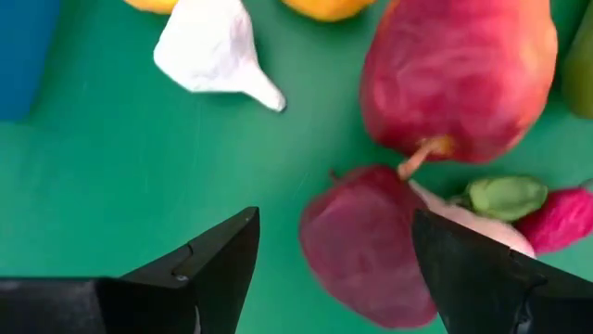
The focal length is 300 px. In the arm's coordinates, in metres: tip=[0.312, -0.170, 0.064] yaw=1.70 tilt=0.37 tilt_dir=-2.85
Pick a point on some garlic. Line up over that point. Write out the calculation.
Garlic: at (205, 50)
Going straight down, the gripper lands at: (326, 217)
Gap right in the picture ~ -0.056 m
Gap up in the picture ~ 0.075 m
Picture right, in the arm's axes = (cos(yaw), sin(yaw)) = (cos(1.70), sin(1.70)) = (-0.129, 0.992)
Picture up, in the arm's axes = (-sin(yaw), cos(yaw)) = (-0.992, -0.129)
Move = gap right * picture right + gap up * picture up = -0.056 * (-0.129, 0.992) + 0.075 * (-0.992, -0.129) = (-0.067, -0.065) m
Goal = tip + move = (0.312, -0.170) + (-0.067, -0.065) = (0.245, -0.235) m
Length of the move = sqrt((-0.067)**2 + (-0.065)**2) = 0.093 m
Already lined up (within 0.02 m)? 0.093 >= 0.02, so no
